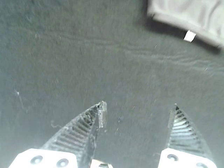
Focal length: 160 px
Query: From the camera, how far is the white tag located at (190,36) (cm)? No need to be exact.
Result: Around 27 centimeters
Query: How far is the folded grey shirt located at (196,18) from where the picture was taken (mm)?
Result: Around 235 millimeters
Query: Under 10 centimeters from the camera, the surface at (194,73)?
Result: No
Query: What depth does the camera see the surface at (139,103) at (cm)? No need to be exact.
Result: Around 28 centimeters
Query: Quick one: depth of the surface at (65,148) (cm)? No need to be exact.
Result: Around 8 centimeters
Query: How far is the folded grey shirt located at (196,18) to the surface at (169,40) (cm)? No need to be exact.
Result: Around 5 centimeters
